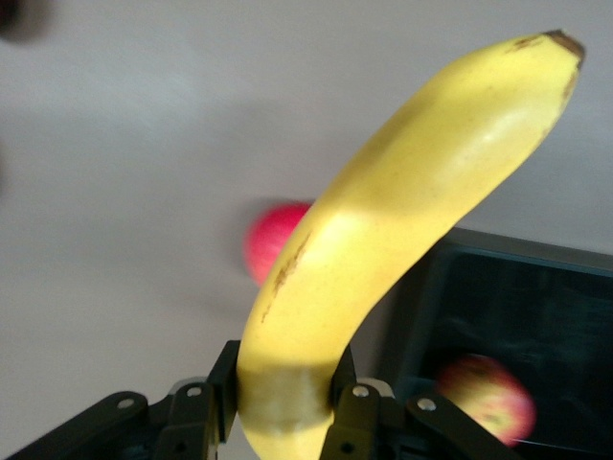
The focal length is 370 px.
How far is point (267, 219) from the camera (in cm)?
28.5
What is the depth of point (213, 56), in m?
0.299
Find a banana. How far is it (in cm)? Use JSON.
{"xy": [466, 129], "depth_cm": 9.1}
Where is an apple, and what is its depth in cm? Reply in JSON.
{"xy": [475, 382], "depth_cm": 31.8}
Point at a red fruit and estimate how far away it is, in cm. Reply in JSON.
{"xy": [266, 235], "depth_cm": 27.9}
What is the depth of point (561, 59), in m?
0.089
